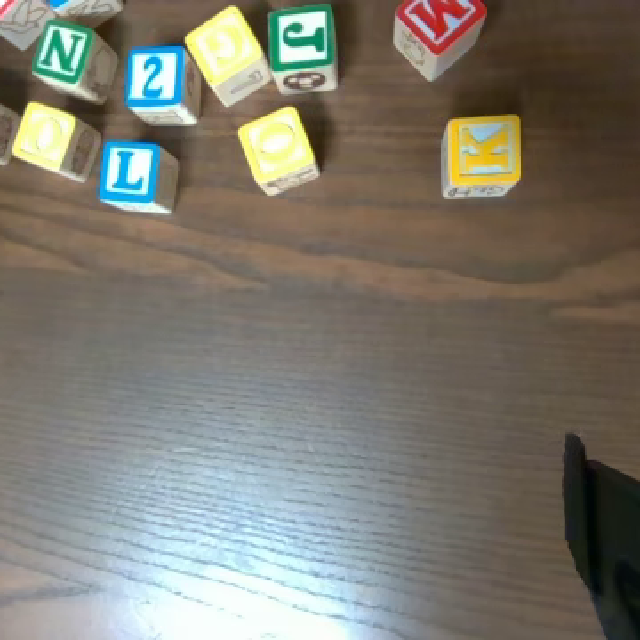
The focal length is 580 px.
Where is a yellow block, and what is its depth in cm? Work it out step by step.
Location: (43, 136)
Opposite edges: (34, 164), (54, 109)
Size in the image = √((54 − 34)² + (164 − 109)²) = 59 px
Physical size ≈ 3.0 cm
Distance from the camera = focal length × physical size ÷ size in the image = 580 × 3.0 ÷ 59 = 29.5 cm
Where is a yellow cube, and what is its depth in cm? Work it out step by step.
Location: (482, 139)
Opposite edges: (480, 118), (480, 196)
Size in the image = 196 − 118 = 78 px
Physical size ≈ 3.4 cm
Distance from the camera = focal length × physical size ÷ size in the image = 580 × 3.4 ÷ 78 = 25.3 cm
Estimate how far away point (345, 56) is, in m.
0.295
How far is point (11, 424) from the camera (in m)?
0.335
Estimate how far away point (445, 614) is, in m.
0.284
